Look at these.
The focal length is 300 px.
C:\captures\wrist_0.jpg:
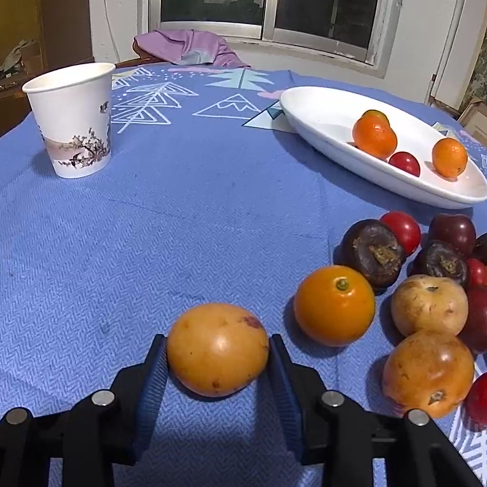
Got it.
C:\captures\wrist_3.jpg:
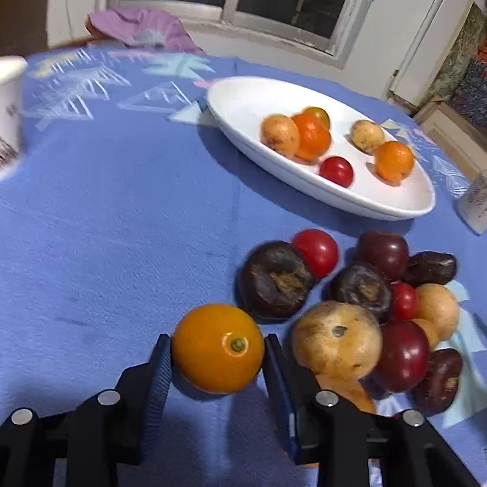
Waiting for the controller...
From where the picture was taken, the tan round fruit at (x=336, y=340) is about 12 centimeters away.
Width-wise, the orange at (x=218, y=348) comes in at 4 centimeters.
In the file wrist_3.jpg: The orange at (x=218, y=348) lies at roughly 10 centimeters from the camera.
